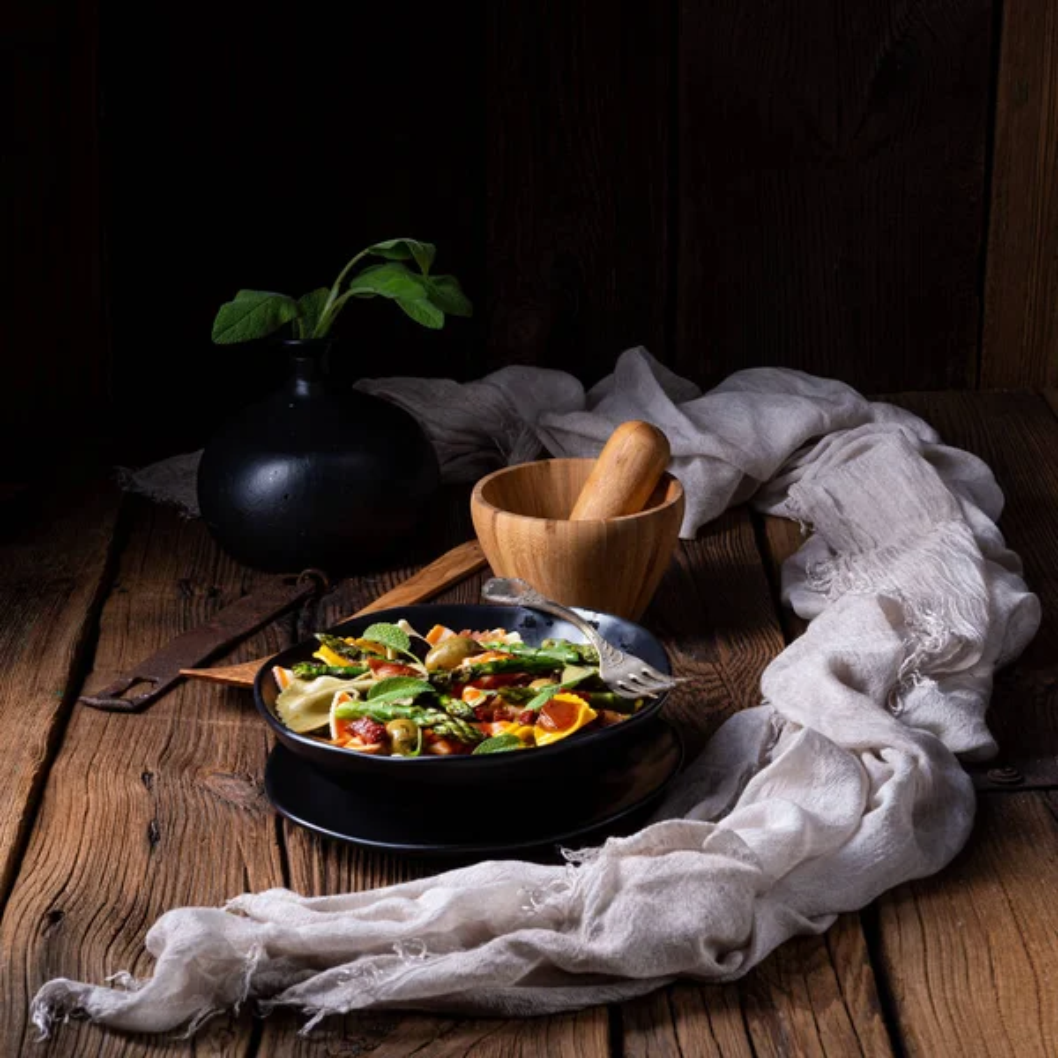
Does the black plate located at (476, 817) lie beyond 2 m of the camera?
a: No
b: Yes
a
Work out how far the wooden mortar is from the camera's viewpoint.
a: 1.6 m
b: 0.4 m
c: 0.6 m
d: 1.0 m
a
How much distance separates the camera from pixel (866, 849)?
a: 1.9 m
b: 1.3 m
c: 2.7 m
b
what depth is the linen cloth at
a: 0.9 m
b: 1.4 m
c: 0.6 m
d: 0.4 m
b
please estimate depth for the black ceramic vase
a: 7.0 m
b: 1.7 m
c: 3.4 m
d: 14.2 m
b
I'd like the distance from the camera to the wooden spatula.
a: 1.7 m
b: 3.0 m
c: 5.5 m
a
